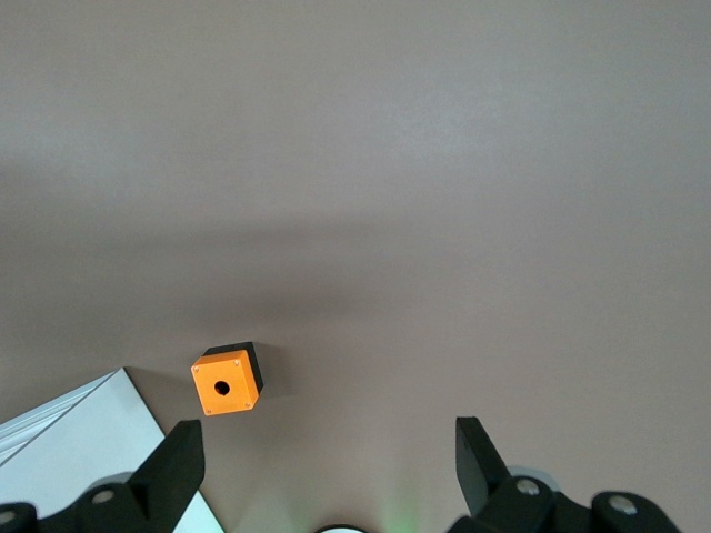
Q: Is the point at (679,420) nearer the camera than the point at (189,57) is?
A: nope
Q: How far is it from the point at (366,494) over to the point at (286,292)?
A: Best guess: 362 mm.
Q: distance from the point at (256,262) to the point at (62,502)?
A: I'd say 357 mm.
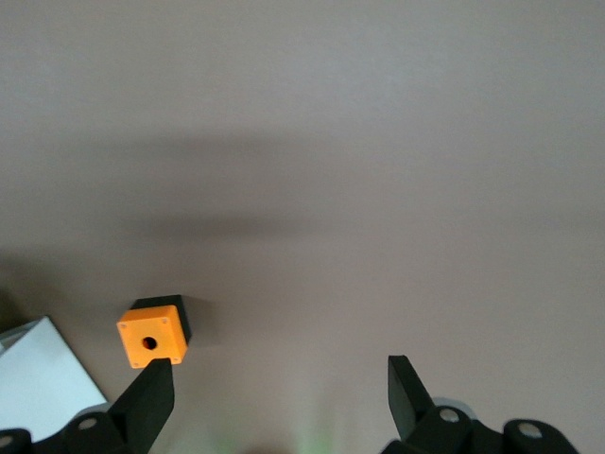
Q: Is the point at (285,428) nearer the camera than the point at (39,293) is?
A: nope
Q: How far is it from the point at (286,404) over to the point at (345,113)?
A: Best guess: 481 mm.
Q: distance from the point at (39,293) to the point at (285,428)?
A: I'd say 455 mm.
